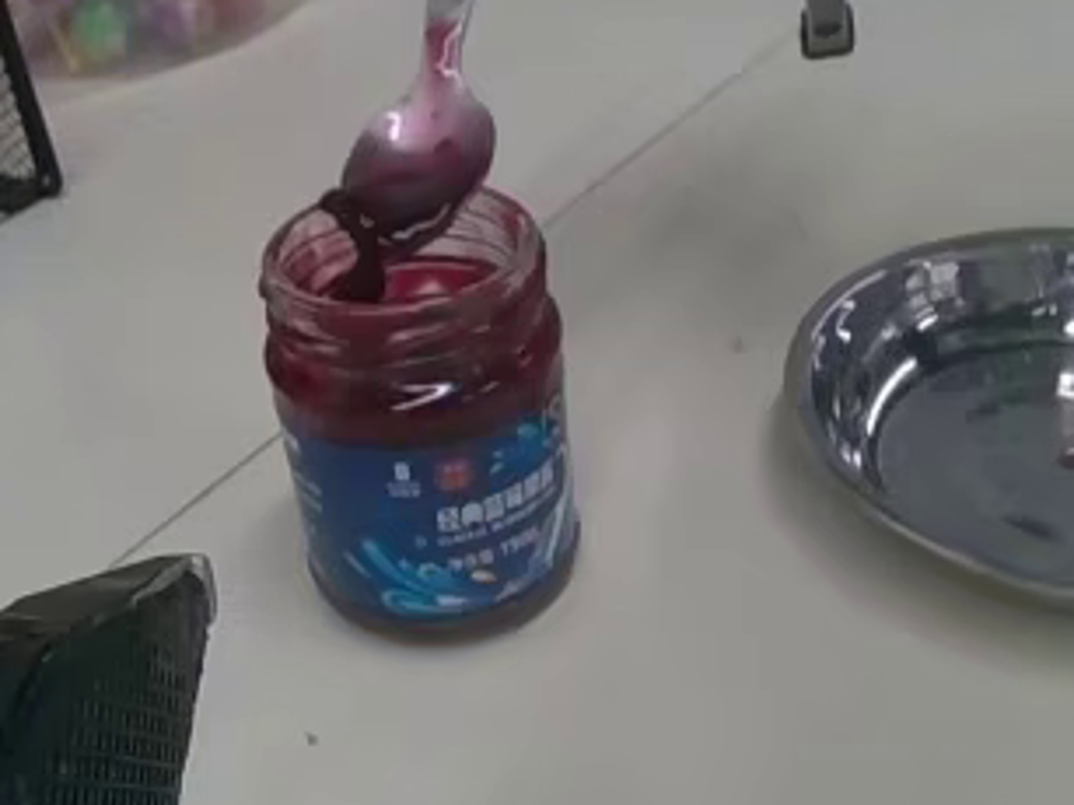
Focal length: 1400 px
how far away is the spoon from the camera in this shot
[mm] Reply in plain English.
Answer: The range from the camera to the spoon is 255 millimeters.
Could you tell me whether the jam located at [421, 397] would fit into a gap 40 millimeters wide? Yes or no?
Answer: no
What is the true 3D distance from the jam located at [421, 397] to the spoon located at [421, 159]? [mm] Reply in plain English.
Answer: The distance of the jam located at [421, 397] from the spoon located at [421, 159] is about 45 millimeters.
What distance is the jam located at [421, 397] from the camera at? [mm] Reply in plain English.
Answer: The jam located at [421, 397] is at a depth of 245 millimeters.
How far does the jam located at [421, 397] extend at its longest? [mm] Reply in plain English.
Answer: The span of the jam located at [421, 397] along its longest direction is 75 millimeters.
